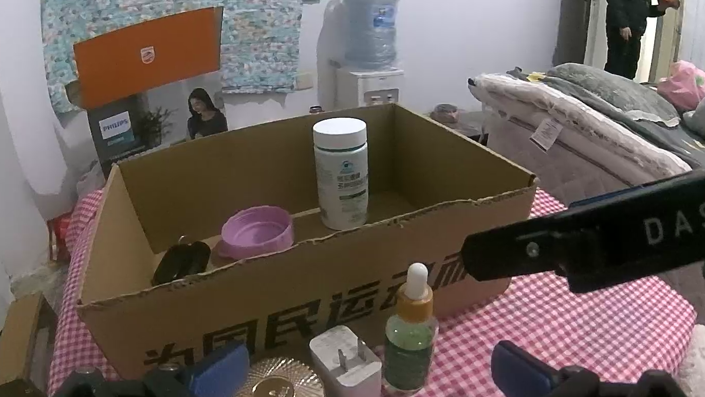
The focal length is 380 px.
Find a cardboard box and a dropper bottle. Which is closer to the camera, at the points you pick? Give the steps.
Cardboard box: pixel (439, 188), depth ≈ 37.8 cm
Dropper bottle: pixel (411, 330), depth ≈ 21.7 cm
Comparison: 21.7 < 37.8
Closer: dropper bottle
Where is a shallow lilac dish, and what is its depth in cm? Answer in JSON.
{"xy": [259, 230], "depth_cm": 39.5}
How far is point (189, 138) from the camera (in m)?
1.08
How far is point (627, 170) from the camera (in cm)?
55.4
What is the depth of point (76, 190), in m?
1.37
